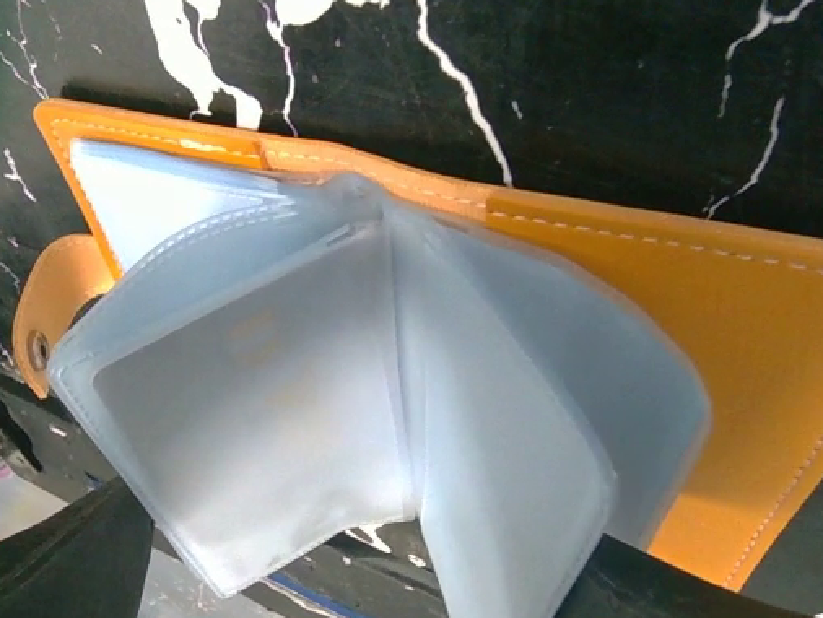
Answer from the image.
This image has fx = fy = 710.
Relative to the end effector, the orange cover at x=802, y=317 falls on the right.
